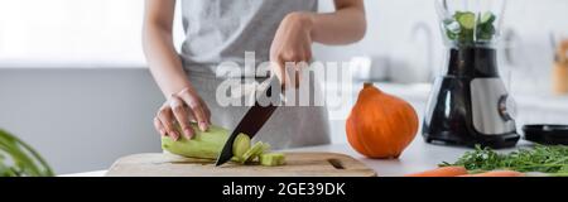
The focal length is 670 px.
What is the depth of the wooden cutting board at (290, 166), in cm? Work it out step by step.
Endpoints: (114, 163), (364, 163)
Actual size ≈ 33.8 cm
Apparent size = 364 - 114 = 250 px
Distance = focal length × actual size / apparent size = 670 × 33.8 / 250 = 90.6 cm
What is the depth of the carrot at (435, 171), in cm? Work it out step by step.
Endpoints: (404, 175), (467, 171)
Actual size ≈ 7.1 cm
Apparent size = √((467 - 404)² + (175 - 171)²) = 63 px
Distance = focal length × actual size / apparent size = 670 × 7.1 / 63 = 75.5 cm
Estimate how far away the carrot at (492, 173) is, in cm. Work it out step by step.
Endpoints: (459, 175), (524, 175)
Actual size ≈ 6.7 cm
Apparent size = 524 - 459 = 65 px
Distance = focal length × actual size / apparent size = 670 × 6.7 / 65 = 69.1 cm
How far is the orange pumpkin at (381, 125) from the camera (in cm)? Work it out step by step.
Endpoints: (350, 110), (411, 141)
Actual size ≈ 10.2 cm
Apparent size = √((411 - 350)² + (141 - 110)²) = 68 px
Distance = focal length × actual size / apparent size = 670 × 10.2 / 68 = 100.5 cm
